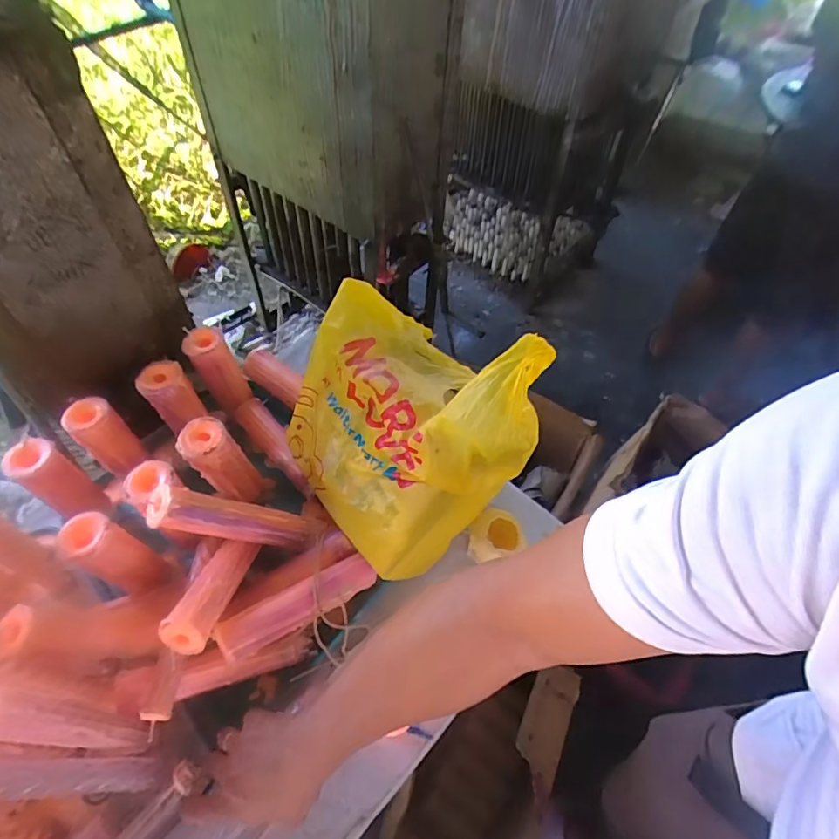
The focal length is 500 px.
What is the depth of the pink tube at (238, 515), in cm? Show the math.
Edge pixels: (146, 504), (308, 538)
Actual size ≈ 20.4 cm
Size in pixels = √((308 − 146)² + (538 − 504)²) = 166 px
Depth = focal length × actual size / size in pixels = 500 × 20.4 / 166 = 61.4 cm
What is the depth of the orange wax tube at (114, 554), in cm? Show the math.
Edge pixels: (66, 522), (157, 587)
Actual size ≈ 13.6 cm
Size in pixels = √((157 − 66)² + (587 − 522)²) = 112 px
Depth = focal length × actual size / size in pixels = 500 × 13.6 / 112 = 60.7 cm
